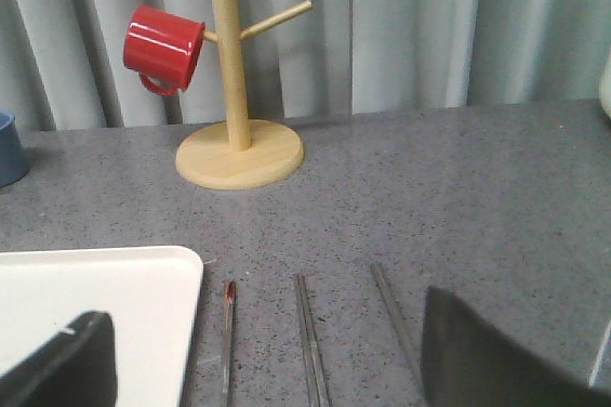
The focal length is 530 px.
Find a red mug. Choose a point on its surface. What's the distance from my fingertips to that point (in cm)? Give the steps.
Where the fingertips would meet: at (275, 345), depth ≈ 11.7 cm
Red mug: at (162, 44), depth ≈ 51.4 cm
Ahead = object depth − fingertip depth = 51.4 − 11.7 = 39.7 cm
Right of the fingertips ≈ -9.8 cm
Down from the fingertips ≈ -18.1 cm
Total distance = √(ahead² + right² + down²) = √(39.7² + (-9.8)² + (-18.1)²) = 44.7 cm
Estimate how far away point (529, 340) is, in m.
0.373
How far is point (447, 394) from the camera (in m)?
0.105
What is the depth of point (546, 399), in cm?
7.5
